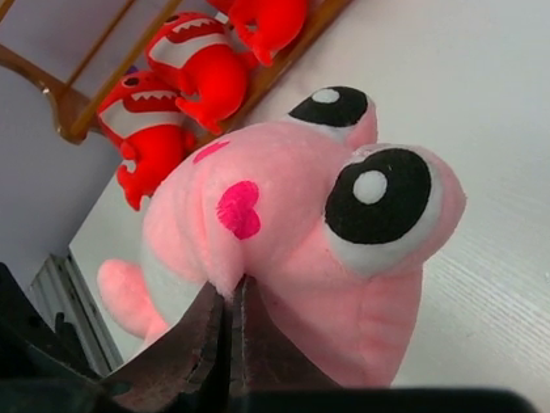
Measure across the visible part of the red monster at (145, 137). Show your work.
True size ≈ 9.1 cm
Edges: (118, 148), (182, 123)
Size in the image = sqrt((182 - 118)^2 + (148 - 123)^2) = 69 px
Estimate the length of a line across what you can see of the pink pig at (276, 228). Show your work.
True size ≈ 8.7 cm
Edges: (164, 181), (420, 288)
Size in the image = sqrt((420 - 164)^2 + (288 - 181)^2) = 277 px
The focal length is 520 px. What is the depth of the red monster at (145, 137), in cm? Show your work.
Distance from the camera = focal length * true size / size in the image = 520 * 9.1 / 69 = 68.6 cm
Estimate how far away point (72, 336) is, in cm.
76.3
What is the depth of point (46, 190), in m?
0.874
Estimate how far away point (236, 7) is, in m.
0.626
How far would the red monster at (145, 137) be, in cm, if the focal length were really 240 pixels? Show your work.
Distance from the camera = focal length * true size / size in the image = 240 * 9.1 / 69 = 31.7 cm
